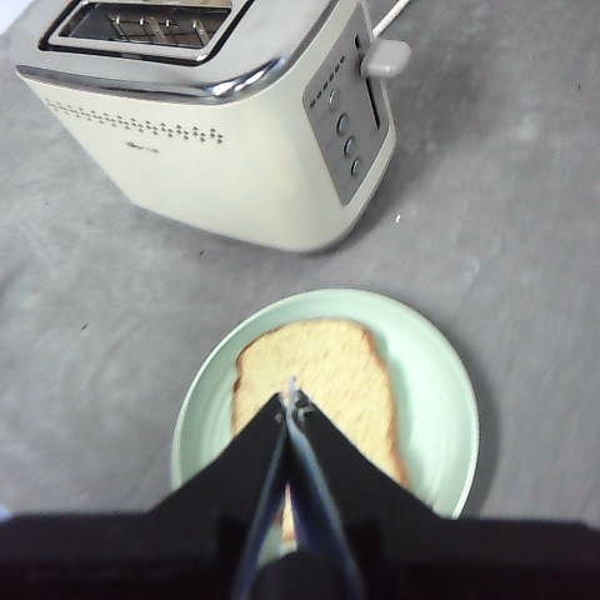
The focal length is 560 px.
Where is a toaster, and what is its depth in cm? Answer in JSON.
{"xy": [218, 138], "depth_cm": 34.7}
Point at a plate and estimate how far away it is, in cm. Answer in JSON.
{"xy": [443, 400], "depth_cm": 36.6}
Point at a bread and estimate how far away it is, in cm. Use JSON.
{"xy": [318, 375], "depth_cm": 38.6}
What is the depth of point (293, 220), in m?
0.408
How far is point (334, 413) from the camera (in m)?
0.370
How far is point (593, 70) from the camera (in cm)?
46.8
